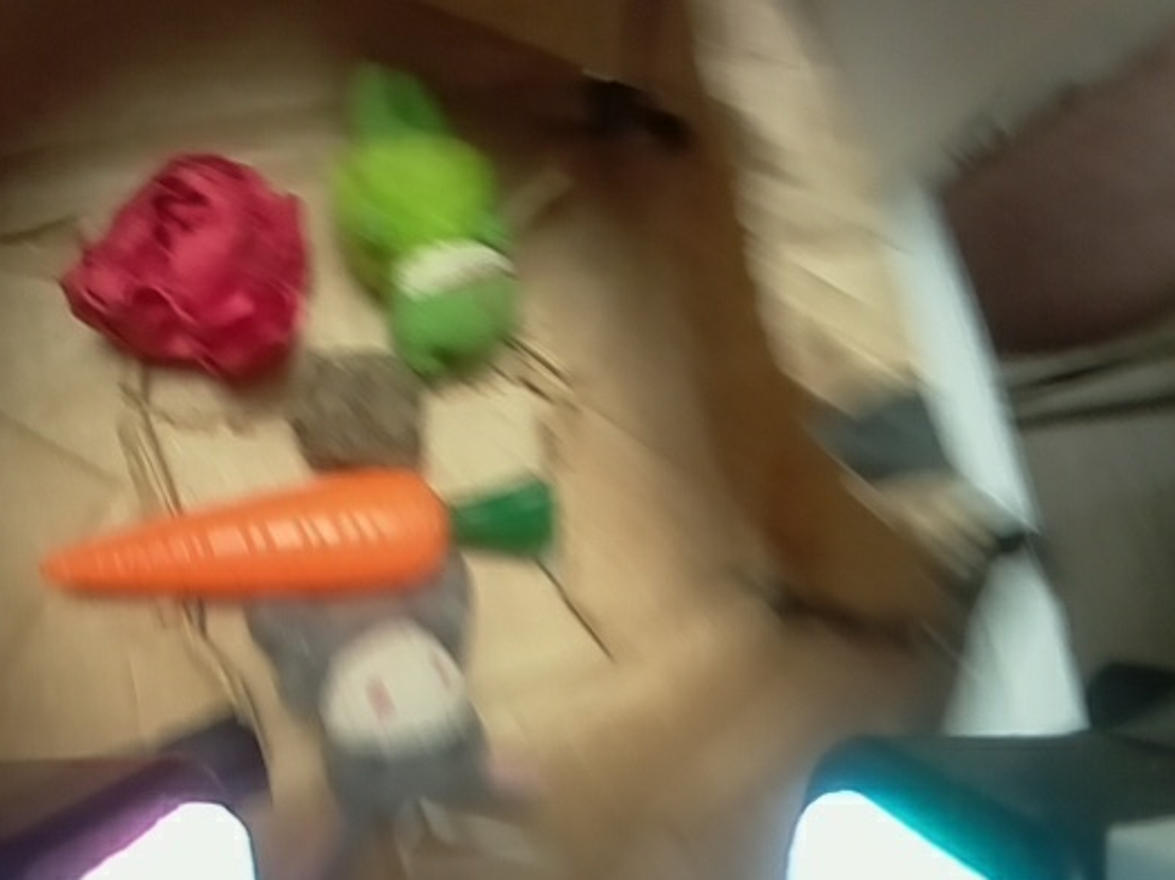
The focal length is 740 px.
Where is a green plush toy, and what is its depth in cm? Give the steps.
Pixel: (416, 190)
Endpoints: (388, 70), (453, 371)
Apparent size = √((453 - 388)² + (371 - 70)²) = 308 px
Real size ≈ 8.2 cm
Distance from the camera = focal length × real size / apparent size = 740 × 8.2 / 308 = 19.7 cm
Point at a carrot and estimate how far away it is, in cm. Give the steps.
Pixel: (367, 530)
Endpoints: (55, 554), (447, 524)
Apparent size = √((447 - 55)² + (554 - 524)²) = 393 px
Real size ≈ 9.4 cm
Distance from the camera = focal length × real size / apparent size = 740 × 9.4 / 393 = 17.7 cm
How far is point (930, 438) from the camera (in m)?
0.126
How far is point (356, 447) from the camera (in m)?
0.188
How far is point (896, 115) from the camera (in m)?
0.223
